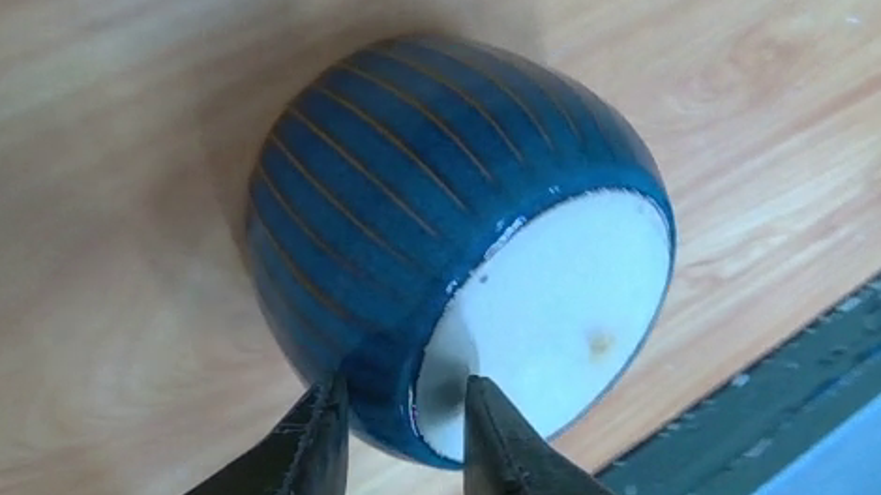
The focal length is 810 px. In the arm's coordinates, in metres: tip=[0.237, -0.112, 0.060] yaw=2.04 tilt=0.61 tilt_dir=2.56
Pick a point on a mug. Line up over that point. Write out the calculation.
Mug: pixel (456, 248)
Going straight down, the gripper lands at: (404, 387)
Offset right in the picture ~ 0.006 m
Offset up in the picture ~ 0.031 m
Picture right, in the arm's axes = (cos(yaw), sin(yaw)) = (cos(2.04), sin(2.04)) = (-0.452, 0.892)
Picture up, in the arm's axes = (-sin(yaw), cos(yaw)) = (-0.892, -0.452)
Move = offset right * picture right + offset up * picture up = 0.006 * (-0.452, 0.892) + 0.031 * (-0.892, -0.452) = (-0.030, -0.009) m
Target = tip + move = (0.237, -0.112) + (-0.030, -0.009) = (0.207, -0.121) m
Length of the move = sqrt((-0.030)**2 + (-0.009)**2) = 0.031 m
Already lined up (within 0.02 m)? 0.031 >= 0.02, so no
